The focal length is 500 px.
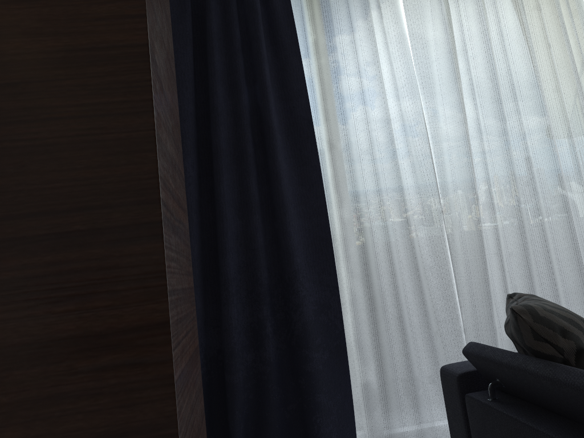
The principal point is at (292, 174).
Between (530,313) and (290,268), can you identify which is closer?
(530,313)

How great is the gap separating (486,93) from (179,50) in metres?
1.64

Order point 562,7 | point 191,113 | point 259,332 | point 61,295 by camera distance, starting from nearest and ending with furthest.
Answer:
point 61,295
point 259,332
point 191,113
point 562,7

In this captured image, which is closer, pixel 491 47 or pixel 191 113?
pixel 191 113

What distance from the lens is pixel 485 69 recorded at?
275cm

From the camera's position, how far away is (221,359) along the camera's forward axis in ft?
7.45

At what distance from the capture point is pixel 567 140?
8.93ft

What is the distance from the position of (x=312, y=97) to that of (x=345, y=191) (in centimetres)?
52

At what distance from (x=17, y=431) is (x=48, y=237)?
0.25 metres

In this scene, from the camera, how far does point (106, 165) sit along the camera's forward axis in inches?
29.0

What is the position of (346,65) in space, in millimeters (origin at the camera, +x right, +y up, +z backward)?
(294, 583, -2716)

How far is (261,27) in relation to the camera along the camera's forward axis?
8.40ft

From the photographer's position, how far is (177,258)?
878 millimetres

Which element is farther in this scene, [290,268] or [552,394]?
[290,268]

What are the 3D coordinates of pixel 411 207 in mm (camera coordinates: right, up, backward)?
(612, -170, -2579)

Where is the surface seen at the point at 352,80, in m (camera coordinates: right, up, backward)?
(0.32, 0.50, -2.68)

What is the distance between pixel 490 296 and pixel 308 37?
5.26 ft

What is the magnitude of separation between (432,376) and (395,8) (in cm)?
191

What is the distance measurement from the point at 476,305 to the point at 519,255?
34 centimetres

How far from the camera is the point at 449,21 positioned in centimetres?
274

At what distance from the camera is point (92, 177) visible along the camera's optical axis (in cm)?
73

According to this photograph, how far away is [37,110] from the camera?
2.44 ft

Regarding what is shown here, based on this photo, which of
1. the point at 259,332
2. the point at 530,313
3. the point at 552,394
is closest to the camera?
the point at 552,394
